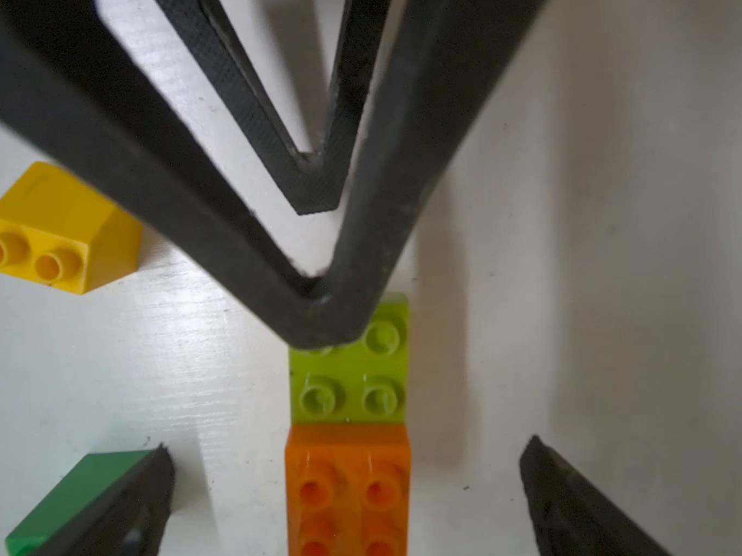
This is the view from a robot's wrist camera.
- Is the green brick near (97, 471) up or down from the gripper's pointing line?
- Down
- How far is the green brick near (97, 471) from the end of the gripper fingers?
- About 11.4 centimeters
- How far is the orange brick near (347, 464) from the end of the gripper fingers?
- About 0.7 centimeters
